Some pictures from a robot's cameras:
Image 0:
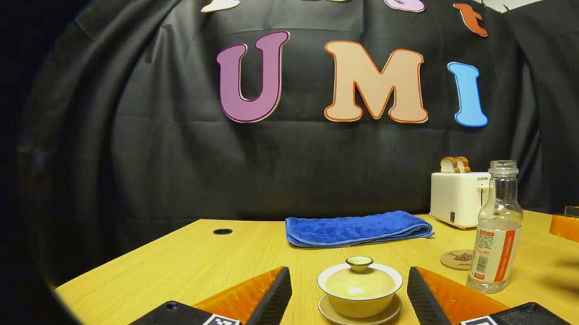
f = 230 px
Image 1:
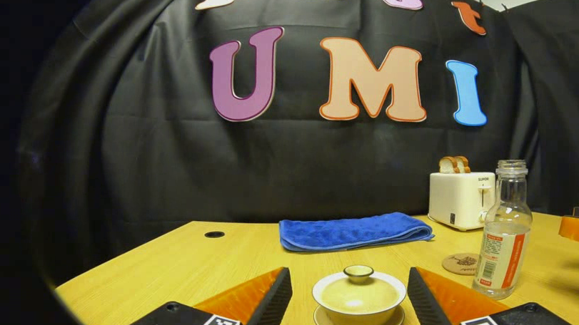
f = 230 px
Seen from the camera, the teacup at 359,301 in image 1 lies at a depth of 15.3 centimetres.
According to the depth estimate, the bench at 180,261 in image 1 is 36.8 centimetres from the camera.
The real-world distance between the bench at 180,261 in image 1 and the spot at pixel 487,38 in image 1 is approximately 135.9 centimetres.
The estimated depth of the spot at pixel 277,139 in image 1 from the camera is 68.7 centimetres.
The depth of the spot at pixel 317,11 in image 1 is 67.6 centimetres.
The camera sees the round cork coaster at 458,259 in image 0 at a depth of 27.7 centimetres.
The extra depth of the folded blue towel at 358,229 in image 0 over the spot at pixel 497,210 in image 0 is 31.0 centimetres.
